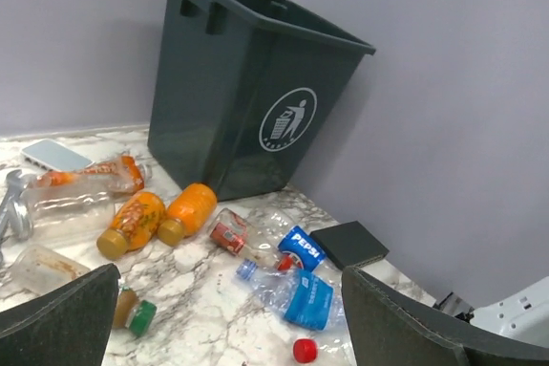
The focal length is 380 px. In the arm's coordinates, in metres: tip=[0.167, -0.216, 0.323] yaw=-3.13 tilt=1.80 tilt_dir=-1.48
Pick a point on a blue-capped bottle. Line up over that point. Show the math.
Blue-capped bottle: pixel (295, 293)
Spot straight below the gripper: below the picture
Gap right in the picture ≈ 0.180 m
Gap up in the picture ≈ 0.286 m
Picture right, in the arm's axes = (cos(yaw), sin(yaw)) = (cos(-3.13), sin(-3.13)) = (-1.000, -0.012)
Picture up, in the arm's axes = (-sin(yaw), cos(yaw)) = (0.012, -1.000)
Move = gap right × picture right + gap up × picture up = 0.180 × (-1.000, -0.012) + 0.286 × (0.012, -1.000) = (-0.177, -0.288) m
New position = tip + move = (0.167, -0.216) + (-0.177, -0.288) = (-0.010, -0.504) m
Length of the move = √((-0.177)² + (-0.288)²) = 0.338 m
Lined up before moving (within 0.02 m)? 0.338 ≥ 0.02, so no
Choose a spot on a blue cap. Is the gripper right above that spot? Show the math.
Blue cap: pixel (248, 266)
Spot straight below the gripper: below the picture
Gap right in the picture ≈ 0.108 m
Gap up in the picture ≈ 0.328 m
Picture right, in the arm's axes = (cos(yaw), sin(yaw)) = (cos(-3.13), sin(-3.13)) = (-1.000, -0.012)
Picture up, in the arm's axes = (-sin(yaw), cos(yaw)) = (0.012, -1.000)
Move = gap right × picture right + gap up × picture up = 0.108 × (-1.000, -0.012) + 0.328 × (0.012, -1.000) = (-0.104, -0.329) m
New position = tip + move = (0.167, -0.216) + (-0.104, -0.329) = (0.063, -0.545) m
Length of the move = √((-0.104)² + (-0.329)²) = 0.345 m
Lined up (within 0.02 m)? 0.345 ≥ 0.02, so no
